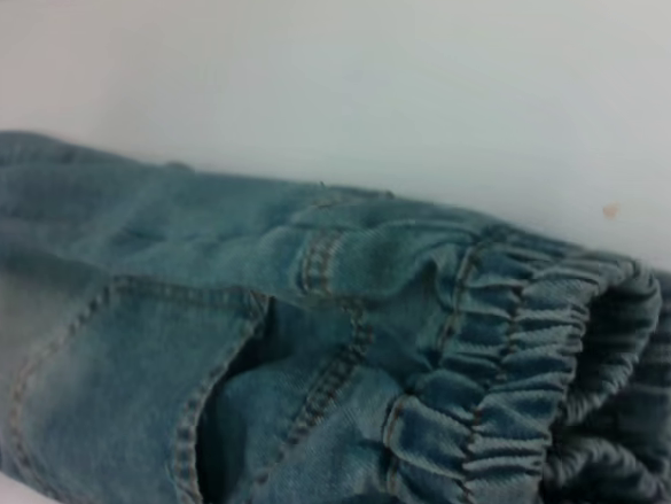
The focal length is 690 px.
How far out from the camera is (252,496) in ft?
0.725

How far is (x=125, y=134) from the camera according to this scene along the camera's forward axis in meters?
0.416

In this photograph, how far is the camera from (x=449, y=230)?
0.204m

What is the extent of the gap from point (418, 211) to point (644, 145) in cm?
9.3

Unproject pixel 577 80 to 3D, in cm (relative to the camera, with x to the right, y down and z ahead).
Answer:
(9.5, -6.7, 27.4)

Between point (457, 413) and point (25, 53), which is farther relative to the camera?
point (25, 53)

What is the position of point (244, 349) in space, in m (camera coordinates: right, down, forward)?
(-0.032, 0.035, 0.248)

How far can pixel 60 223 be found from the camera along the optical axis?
347mm

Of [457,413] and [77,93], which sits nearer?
[457,413]

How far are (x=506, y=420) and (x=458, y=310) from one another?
0.110 ft

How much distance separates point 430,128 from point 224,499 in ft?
0.564

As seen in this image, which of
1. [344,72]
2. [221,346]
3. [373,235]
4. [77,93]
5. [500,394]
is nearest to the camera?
[500,394]

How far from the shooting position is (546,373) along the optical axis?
0.565 feet

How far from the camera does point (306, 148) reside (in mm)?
336

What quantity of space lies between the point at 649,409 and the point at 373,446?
0.080m

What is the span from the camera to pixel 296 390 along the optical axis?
0.228 m

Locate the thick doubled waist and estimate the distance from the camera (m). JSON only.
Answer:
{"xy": [548, 387], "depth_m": 0.171}

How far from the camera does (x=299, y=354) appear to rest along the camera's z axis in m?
0.238
